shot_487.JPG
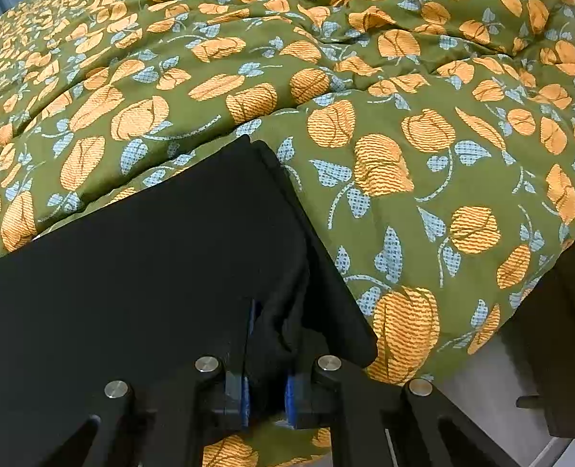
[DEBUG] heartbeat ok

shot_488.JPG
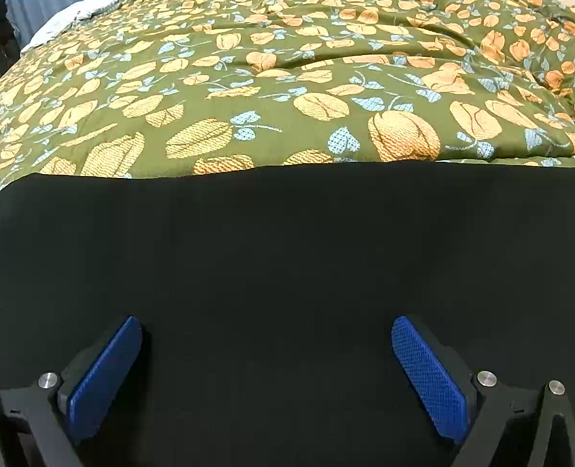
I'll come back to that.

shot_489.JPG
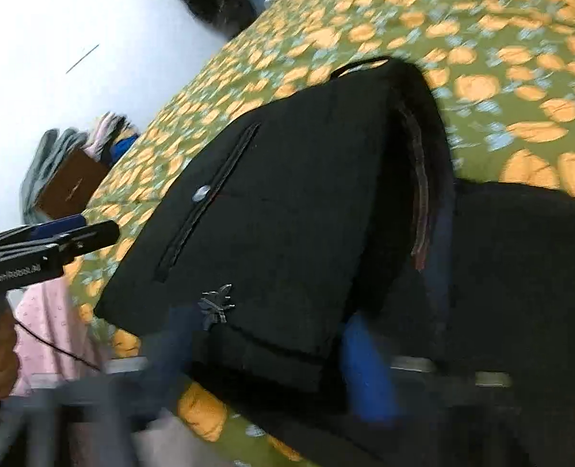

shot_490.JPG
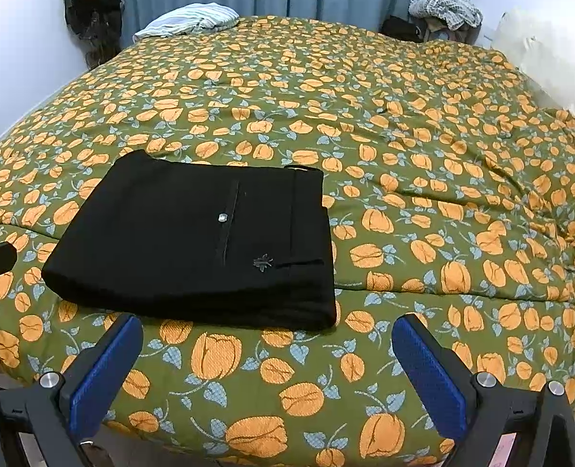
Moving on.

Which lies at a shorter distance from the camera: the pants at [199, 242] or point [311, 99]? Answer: The pants at [199, 242]
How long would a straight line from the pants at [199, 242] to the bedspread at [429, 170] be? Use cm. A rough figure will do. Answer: Roughly 43 cm
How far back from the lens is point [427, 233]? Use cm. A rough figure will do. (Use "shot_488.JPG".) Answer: Roughly 12 cm
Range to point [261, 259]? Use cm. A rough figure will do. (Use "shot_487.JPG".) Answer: Roughly 12 cm
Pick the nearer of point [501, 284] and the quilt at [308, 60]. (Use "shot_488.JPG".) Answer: Point [501, 284]
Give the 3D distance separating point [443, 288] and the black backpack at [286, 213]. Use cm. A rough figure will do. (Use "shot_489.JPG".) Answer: Roughly 9 cm
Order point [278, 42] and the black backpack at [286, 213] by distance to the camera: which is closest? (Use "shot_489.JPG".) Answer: The black backpack at [286, 213]
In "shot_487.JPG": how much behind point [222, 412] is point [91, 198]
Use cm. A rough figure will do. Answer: Roughly 10 cm
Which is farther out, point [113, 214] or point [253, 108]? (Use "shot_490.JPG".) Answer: Point [253, 108]
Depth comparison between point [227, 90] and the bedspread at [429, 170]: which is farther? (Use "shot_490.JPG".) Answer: Point [227, 90]
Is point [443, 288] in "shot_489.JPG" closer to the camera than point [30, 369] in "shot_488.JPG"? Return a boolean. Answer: False
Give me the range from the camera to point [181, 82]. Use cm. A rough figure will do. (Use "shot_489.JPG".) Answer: Roughly 203 cm
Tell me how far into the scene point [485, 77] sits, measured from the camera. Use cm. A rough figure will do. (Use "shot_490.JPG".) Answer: Roughly 84 cm
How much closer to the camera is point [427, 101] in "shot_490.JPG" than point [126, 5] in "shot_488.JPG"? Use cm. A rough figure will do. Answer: 21 cm
